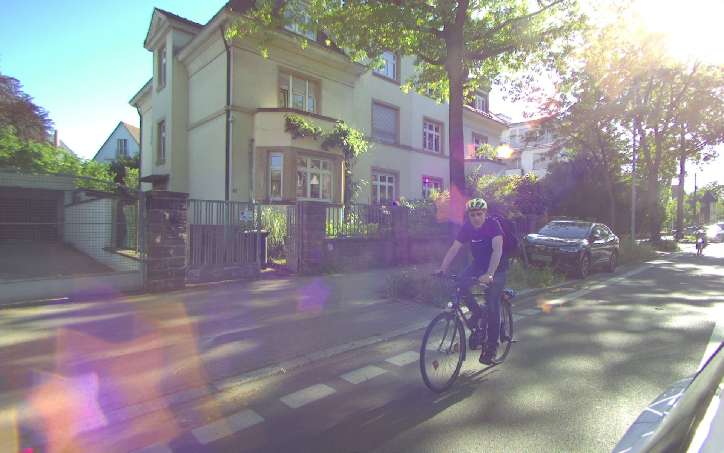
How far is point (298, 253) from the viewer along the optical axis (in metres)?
9.38

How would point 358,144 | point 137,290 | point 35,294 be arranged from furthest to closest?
point 358,144 → point 137,290 → point 35,294

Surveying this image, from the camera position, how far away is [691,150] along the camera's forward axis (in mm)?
32228

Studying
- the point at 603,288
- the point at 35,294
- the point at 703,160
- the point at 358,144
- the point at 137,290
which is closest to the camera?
the point at 35,294

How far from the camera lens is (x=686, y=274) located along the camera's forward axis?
37.5ft

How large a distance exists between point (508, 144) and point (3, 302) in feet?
143

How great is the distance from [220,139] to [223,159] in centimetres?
80

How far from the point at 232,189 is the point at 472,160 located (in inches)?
607

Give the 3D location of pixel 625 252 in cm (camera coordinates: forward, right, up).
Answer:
(1457, 1042, -114)

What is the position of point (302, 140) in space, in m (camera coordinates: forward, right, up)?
(13.65, -1.99, 2.86)

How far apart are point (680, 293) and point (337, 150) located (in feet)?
36.3

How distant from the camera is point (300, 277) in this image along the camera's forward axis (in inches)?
340

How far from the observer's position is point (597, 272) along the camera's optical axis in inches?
454

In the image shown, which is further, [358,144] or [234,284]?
[358,144]

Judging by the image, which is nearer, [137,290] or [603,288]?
[137,290]

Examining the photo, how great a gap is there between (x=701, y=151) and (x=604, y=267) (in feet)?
98.0

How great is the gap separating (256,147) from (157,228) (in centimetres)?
708

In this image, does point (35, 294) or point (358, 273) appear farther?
point (358, 273)

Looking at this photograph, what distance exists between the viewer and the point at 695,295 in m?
7.96

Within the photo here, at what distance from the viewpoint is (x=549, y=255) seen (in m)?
10.9

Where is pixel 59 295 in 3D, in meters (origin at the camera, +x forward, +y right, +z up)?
(6.06, -4.82, -1.14)

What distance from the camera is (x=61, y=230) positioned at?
18989 mm

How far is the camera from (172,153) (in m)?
15.8
